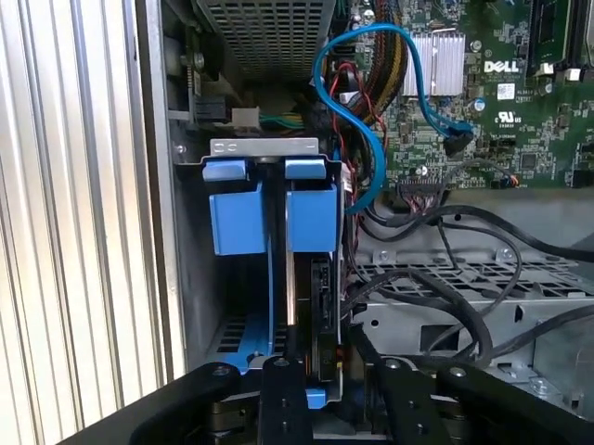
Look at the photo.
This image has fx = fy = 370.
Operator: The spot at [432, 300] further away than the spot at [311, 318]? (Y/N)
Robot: Y.
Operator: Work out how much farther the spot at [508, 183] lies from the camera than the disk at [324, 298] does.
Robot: 11.1 cm.
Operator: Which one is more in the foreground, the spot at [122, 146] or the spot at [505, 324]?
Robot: The spot at [505, 324].
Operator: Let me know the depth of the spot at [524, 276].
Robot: 26.5 cm.
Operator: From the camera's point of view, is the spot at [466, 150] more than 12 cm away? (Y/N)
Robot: Y.
